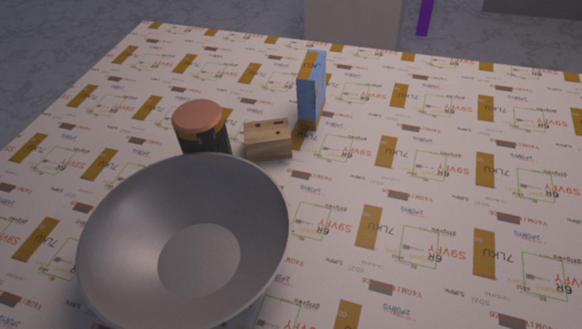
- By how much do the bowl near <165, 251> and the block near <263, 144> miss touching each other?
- 5.9 centimeters.
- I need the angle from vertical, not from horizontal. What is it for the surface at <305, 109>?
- 0°.
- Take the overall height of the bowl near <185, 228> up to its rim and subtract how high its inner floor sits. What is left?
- 7.1 centimeters.
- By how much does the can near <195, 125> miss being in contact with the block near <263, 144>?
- 2.3 centimeters.
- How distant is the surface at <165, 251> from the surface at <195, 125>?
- 17.7 centimeters.
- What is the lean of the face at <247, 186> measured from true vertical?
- 42°.
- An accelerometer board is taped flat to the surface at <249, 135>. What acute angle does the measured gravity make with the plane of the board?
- 90°.
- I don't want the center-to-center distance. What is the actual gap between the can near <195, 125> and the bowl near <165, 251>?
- 0.6 centimeters.
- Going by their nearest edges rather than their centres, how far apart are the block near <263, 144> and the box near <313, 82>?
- 2.3 centimeters.
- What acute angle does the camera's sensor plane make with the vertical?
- 48°.
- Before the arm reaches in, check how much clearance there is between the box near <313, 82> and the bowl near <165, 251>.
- 15.3 centimeters.
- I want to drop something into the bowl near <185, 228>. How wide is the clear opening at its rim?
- 25.1 centimeters.
